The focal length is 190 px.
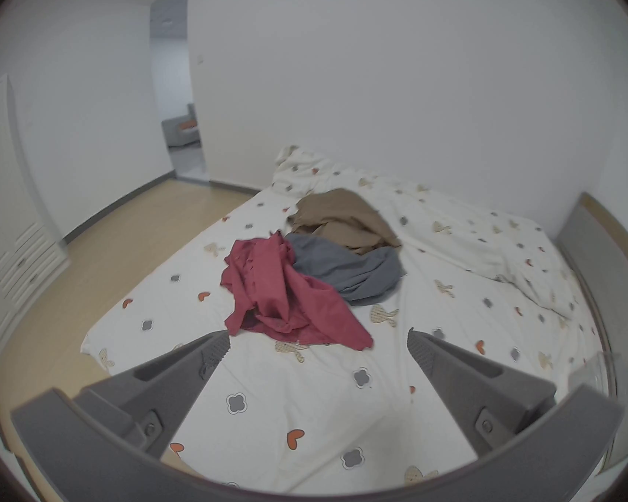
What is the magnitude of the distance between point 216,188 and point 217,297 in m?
1.781

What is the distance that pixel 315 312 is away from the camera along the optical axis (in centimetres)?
43.2

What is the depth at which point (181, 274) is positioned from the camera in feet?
1.872

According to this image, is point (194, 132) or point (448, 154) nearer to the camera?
point (448, 154)

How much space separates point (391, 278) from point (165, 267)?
2.456 ft

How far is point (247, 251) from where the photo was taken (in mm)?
470

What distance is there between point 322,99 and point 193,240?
1046mm

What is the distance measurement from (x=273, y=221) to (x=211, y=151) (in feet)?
4.576

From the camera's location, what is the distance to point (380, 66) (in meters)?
0.708

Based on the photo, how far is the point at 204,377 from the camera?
72 millimetres

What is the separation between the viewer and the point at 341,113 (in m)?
0.953

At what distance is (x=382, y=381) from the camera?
368mm

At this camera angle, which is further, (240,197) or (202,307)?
(240,197)

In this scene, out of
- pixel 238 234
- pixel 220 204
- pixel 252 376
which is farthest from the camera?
pixel 220 204

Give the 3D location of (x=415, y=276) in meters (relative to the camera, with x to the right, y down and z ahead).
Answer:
(0.337, 0.087, 0.591)

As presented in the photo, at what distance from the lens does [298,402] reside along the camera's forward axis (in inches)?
13.34

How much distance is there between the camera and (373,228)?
1.828 feet

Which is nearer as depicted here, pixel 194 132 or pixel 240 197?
pixel 240 197

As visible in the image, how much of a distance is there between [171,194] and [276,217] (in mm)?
1858

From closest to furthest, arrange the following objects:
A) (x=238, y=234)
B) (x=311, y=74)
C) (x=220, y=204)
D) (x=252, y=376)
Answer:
(x=252, y=376) → (x=238, y=234) → (x=311, y=74) → (x=220, y=204)

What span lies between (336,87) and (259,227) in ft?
2.992

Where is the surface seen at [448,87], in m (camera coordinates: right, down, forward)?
(0.683, -0.814, 0.632)

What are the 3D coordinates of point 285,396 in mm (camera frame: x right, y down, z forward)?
(-59, 306, 346)
